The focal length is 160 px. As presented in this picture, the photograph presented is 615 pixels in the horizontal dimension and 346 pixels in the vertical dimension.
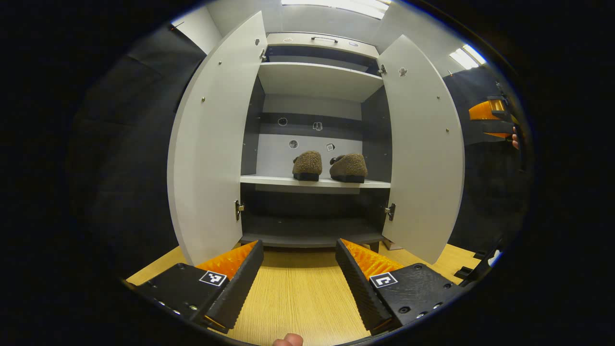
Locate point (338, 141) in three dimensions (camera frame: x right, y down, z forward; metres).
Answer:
(0.153, -0.181, 0.695)

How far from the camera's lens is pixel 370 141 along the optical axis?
600 mm

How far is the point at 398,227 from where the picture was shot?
0.35m

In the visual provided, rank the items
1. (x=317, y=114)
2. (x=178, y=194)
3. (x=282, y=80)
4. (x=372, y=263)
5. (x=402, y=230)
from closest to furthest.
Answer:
(x=372, y=263) < (x=178, y=194) < (x=402, y=230) < (x=282, y=80) < (x=317, y=114)

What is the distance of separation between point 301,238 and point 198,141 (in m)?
0.37

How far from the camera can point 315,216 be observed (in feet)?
1.99

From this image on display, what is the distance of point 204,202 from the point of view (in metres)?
0.21

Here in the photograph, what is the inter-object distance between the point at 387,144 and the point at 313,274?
512mm

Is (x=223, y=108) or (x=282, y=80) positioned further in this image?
(x=282, y=80)

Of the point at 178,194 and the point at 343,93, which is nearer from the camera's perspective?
the point at 178,194

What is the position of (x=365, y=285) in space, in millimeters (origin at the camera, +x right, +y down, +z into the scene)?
(37, 77, 67)

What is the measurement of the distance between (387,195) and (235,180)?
1.466 ft

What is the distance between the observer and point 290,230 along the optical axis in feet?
1.46

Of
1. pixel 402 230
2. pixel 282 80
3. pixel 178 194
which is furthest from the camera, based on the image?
pixel 282 80

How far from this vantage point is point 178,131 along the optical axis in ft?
0.45

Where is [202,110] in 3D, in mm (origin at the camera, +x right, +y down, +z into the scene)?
(-159, -113, 177)

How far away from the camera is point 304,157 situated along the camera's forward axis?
1.258ft

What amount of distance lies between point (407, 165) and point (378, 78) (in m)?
0.39

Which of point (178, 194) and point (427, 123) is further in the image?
point (427, 123)

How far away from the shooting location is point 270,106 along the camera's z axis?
25.76 inches

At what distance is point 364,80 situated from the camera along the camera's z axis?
1.481ft

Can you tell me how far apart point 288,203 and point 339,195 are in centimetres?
21.8

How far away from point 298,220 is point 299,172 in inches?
9.99
